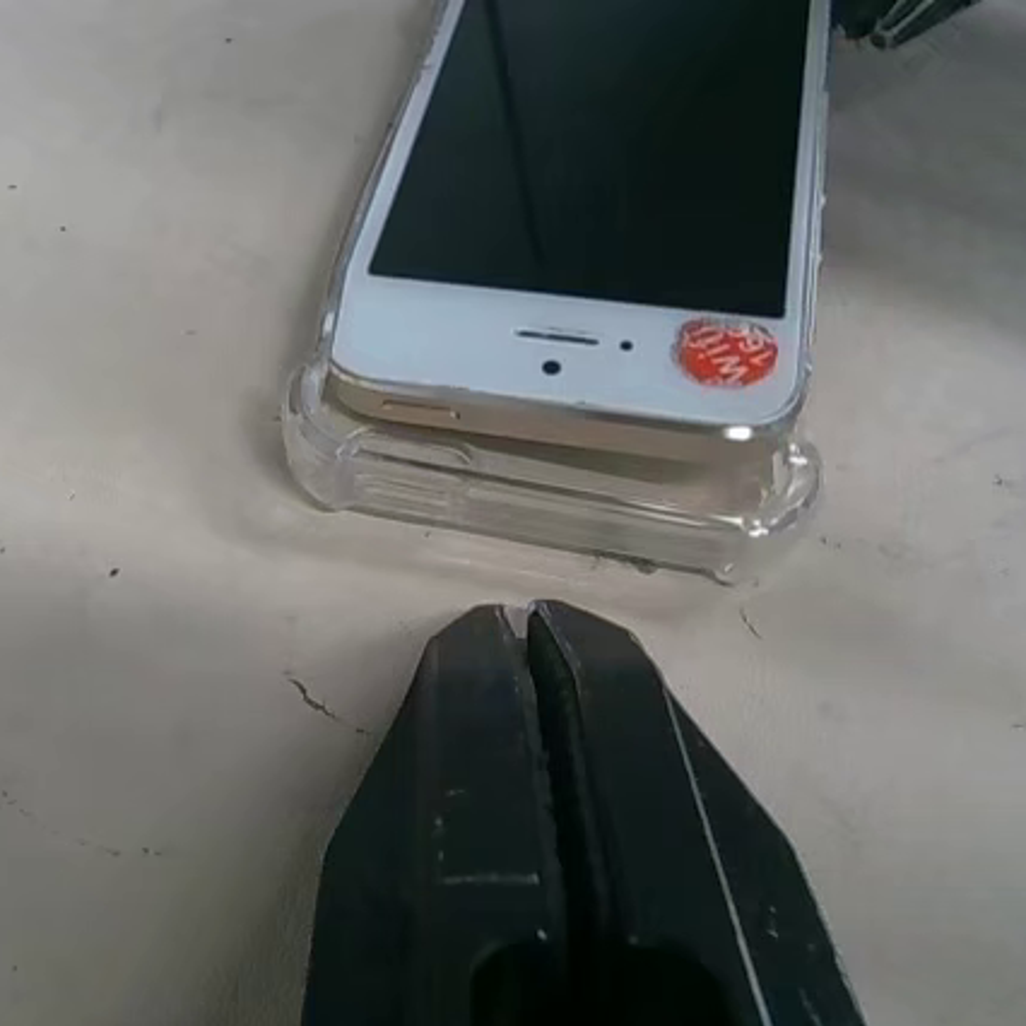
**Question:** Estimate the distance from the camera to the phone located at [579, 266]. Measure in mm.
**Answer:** 114 mm

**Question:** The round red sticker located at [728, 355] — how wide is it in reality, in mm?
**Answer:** 11 mm

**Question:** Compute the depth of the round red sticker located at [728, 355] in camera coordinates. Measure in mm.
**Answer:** 106 mm

